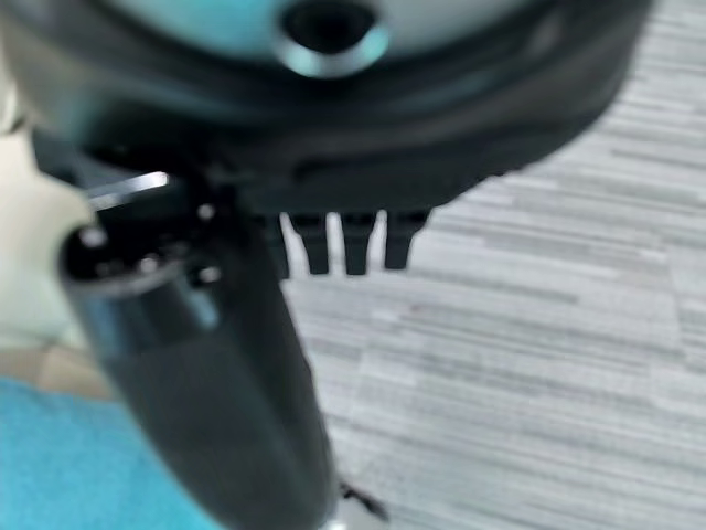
Distance from the surface at (146,358) to the surface at (388,468) (m)? Format: JSON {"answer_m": 0.582}
In terms of depth, which comes first from the camera: the surface at (458,500) or the surface at (195,211)? Format: JSON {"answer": "surface at (195,211)"}
Can you estimate how far the surface at (458,500) is from the surface at (555,464) (m)? Format: JSON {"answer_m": 0.167}
